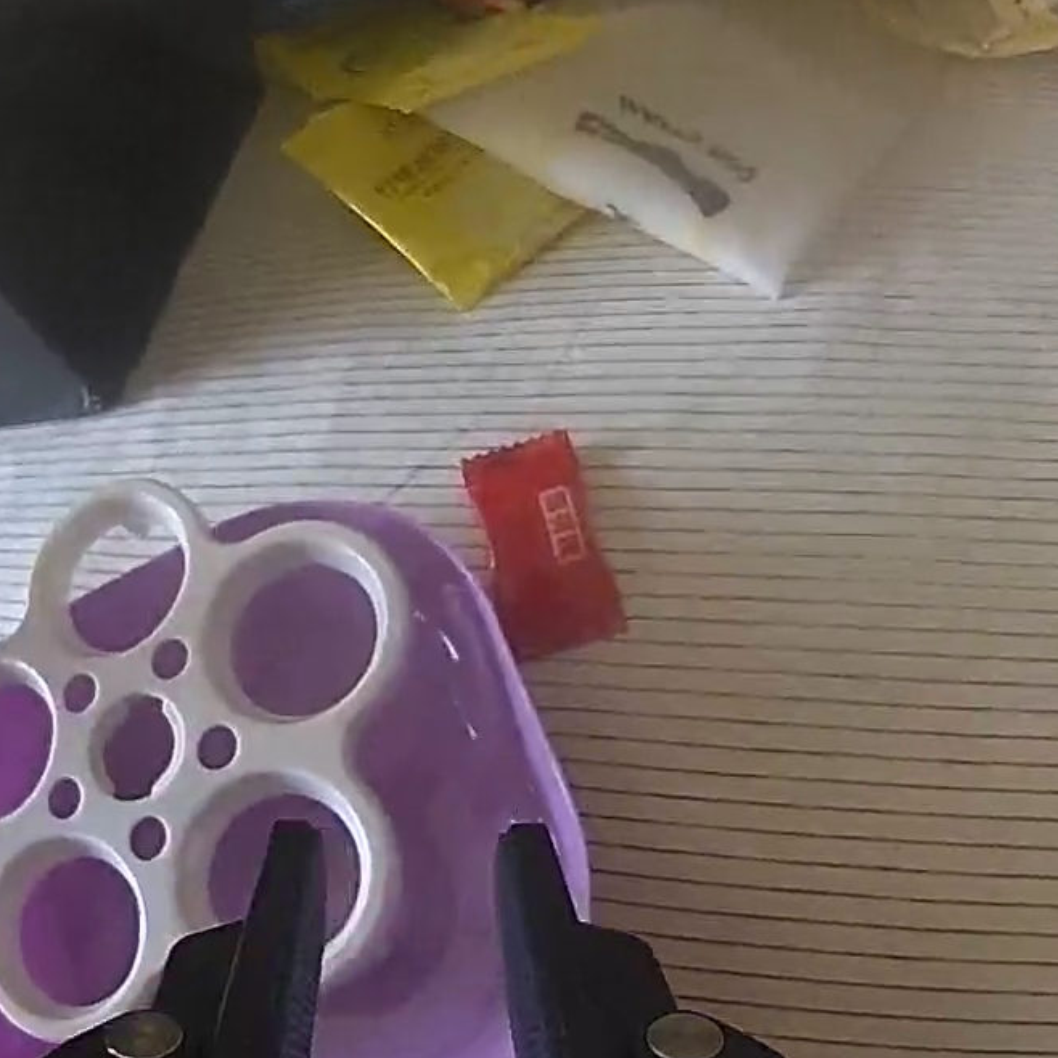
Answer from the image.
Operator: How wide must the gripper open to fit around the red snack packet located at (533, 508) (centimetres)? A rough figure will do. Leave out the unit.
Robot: 2
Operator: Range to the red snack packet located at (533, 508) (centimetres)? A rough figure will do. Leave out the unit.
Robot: 19
